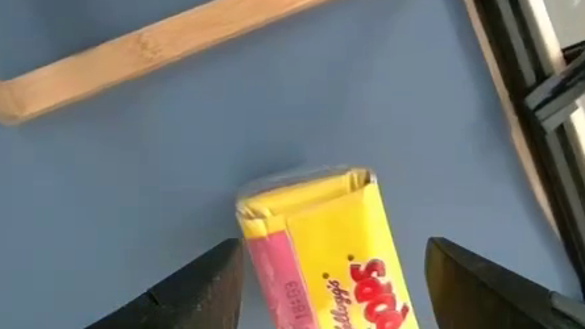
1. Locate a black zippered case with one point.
can't see any black zippered case
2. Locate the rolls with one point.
no rolls in view
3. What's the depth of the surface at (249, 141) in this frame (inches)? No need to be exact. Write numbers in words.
ten inches
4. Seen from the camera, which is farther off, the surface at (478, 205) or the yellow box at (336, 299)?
the surface at (478, 205)
